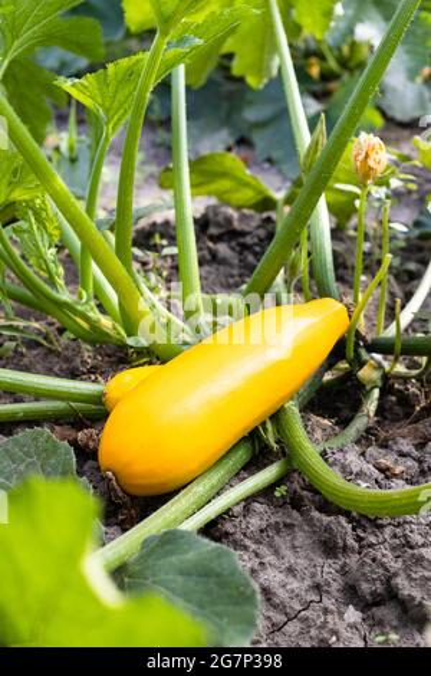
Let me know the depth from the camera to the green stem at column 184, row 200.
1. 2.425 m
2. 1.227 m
2. 1.227 m
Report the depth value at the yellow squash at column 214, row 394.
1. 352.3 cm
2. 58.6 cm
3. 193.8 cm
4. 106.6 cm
4. 106.6 cm
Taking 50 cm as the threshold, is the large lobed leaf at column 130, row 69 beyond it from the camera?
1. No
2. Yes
2. Yes
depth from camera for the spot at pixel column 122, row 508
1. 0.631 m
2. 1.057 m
2. 1.057 m
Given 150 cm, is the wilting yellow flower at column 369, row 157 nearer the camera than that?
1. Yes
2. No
1. Yes
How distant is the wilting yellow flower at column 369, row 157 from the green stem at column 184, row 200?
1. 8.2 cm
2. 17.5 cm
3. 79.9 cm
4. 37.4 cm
2. 17.5 cm
